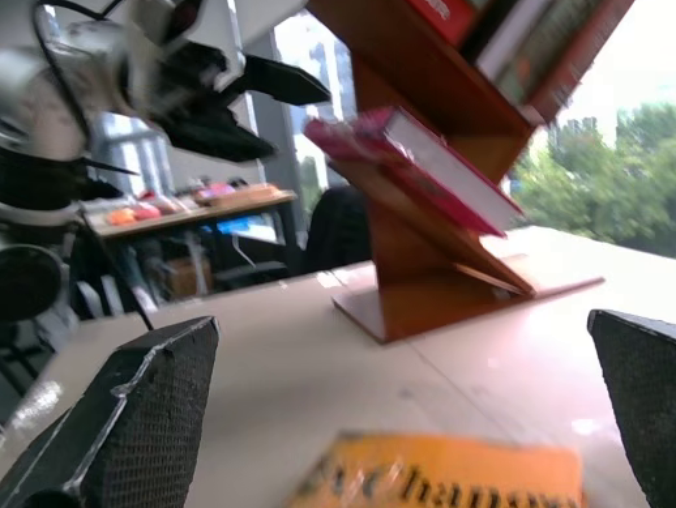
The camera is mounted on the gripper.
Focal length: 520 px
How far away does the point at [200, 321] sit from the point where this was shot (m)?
approximately 0.098 m

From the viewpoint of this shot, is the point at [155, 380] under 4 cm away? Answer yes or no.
no

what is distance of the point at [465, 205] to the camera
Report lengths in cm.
approximately 42.9 cm

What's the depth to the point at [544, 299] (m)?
approximately 0.527 m

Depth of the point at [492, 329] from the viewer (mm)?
approximately 478 mm

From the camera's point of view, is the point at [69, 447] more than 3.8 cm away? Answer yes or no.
yes

